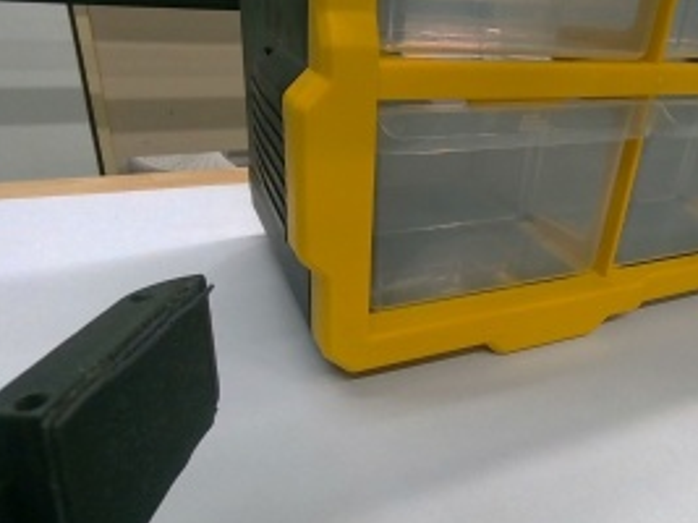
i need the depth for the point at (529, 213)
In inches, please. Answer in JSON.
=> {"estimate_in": 9.1}
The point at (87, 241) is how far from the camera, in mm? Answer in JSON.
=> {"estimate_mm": 331}
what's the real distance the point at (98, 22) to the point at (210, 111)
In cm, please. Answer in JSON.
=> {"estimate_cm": 28.1}
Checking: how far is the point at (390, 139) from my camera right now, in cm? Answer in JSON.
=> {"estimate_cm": 18.0}
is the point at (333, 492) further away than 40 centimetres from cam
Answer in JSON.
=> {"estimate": false}
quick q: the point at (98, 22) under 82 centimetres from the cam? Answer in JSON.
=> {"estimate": false}
